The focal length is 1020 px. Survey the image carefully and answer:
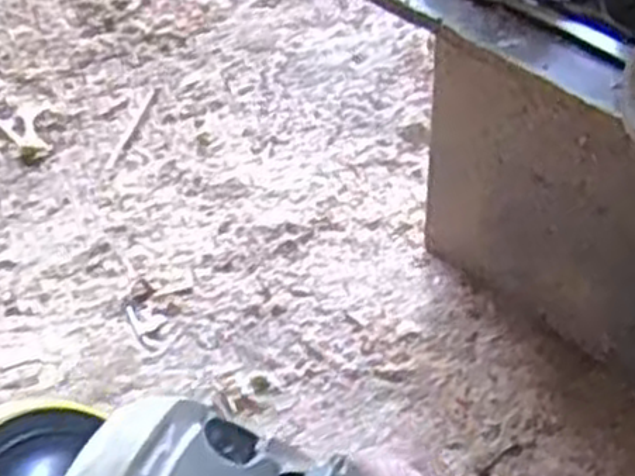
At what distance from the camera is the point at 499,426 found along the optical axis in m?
0.729

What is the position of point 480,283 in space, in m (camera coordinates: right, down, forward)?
(0.127, 0.036, 0.795)

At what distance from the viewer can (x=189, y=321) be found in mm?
795

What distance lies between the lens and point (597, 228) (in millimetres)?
669

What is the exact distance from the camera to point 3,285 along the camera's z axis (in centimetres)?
84.1

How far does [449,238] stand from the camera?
80.0 cm

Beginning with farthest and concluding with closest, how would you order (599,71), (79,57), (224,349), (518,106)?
1. (79,57)
2. (224,349)
3. (518,106)
4. (599,71)

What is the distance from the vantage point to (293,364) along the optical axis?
0.771 meters

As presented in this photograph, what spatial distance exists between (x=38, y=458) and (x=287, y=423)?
404 mm

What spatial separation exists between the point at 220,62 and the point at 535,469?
48.4cm

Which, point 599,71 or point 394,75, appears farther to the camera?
point 394,75

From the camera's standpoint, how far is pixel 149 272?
2.722 feet

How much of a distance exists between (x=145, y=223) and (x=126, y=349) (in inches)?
4.95

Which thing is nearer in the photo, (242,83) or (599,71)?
(599,71)

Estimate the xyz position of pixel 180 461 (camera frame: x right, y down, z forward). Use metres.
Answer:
(-0.037, 0.061, 0.293)

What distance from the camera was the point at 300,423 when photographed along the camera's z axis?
0.745m

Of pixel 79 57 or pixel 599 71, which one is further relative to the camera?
pixel 79 57

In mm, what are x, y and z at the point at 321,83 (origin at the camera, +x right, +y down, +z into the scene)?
(4, -144, 951)

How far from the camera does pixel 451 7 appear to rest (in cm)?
54.8

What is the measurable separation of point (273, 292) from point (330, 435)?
0.124 metres

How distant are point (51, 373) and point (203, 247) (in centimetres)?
15.0

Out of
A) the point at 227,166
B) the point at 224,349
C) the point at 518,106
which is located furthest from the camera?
the point at 227,166

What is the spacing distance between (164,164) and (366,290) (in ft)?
0.758
